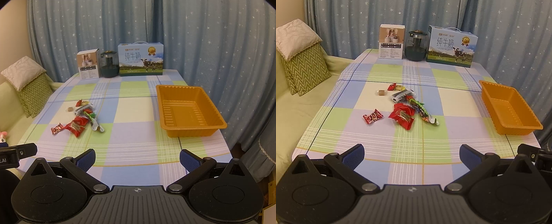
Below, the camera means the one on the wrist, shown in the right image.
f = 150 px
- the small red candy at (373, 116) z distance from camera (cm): 40.9
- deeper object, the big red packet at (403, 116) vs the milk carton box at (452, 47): milk carton box
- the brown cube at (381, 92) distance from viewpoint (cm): 51.0
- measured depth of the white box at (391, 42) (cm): 71.3
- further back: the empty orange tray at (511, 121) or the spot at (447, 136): empty orange tray at (511, 121)
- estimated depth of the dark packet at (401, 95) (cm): 48.8
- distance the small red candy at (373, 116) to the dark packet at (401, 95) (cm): 12.9
